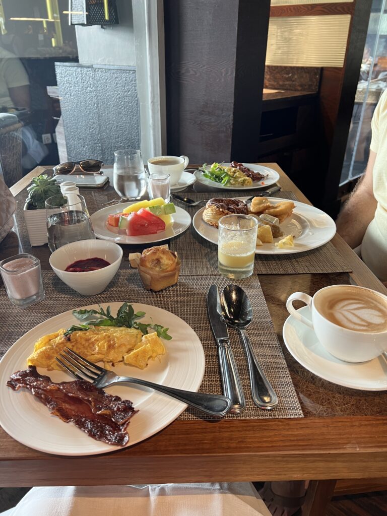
Distance of the omelette @ column 99, row 346 from the lens?
A) 111.7 centimeters B) 45.9 centimeters C) 71.6 centimeters D) 29.4 centimeters

C

Tell me if the fork @ column 111, row 379 is nearer to the camera than 30 centimeters.
A) No B) Yes

A

How much distance separates the camera from the white plate @ column 295, row 224?
A) 112.0 centimeters B) 222.0 centimeters

A

Distance of point column 36, row 200 from the lens?
A) 51.4 centimeters B) 104.8 centimeters C) 434.6 centimeters D) 213.4 centimeters

B

